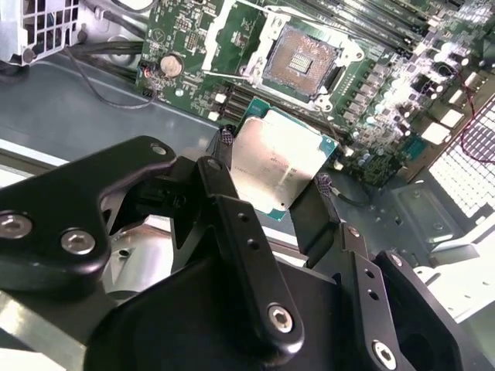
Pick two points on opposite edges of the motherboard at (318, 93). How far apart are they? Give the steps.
True size ≈ 31.1 cm
Opposite edges: (143, 93), (462, 93)
Apparent size = 462 - 143 = 319 px
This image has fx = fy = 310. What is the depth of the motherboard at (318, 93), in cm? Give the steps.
Distance from the camera = focal length * true size / apparent size = 310 * 31.1 / 319 = 30.2 cm
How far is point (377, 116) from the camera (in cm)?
32.1
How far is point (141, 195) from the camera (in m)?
0.103
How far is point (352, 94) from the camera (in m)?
0.306
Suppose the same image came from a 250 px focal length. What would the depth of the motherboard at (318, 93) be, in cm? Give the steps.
Distance from the camera = focal length * true size / apparent size = 250 * 31.1 / 319 = 24.4 cm
